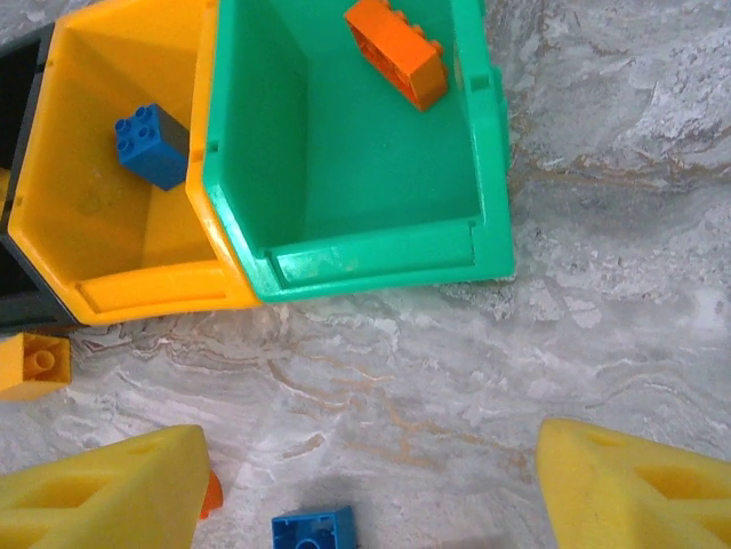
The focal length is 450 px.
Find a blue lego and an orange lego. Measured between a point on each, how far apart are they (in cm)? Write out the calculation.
Blue lego: pixel (149, 145), depth ≈ 26.5 cm
Orange lego: pixel (394, 52), depth ≈ 22.8 cm
Gap across the image ≈ 14.9 cm
Depth gap = 26.5 - 22.8 = 3.7 cm
Total distance = √(gap across the image² + depth gap²) = √(14.9² + 3.7²) = 15.4 cm
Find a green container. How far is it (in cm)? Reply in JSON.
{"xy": [343, 172], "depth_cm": 25.7}
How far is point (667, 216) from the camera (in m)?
0.196
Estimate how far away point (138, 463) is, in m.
0.073
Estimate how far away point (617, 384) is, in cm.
18.5
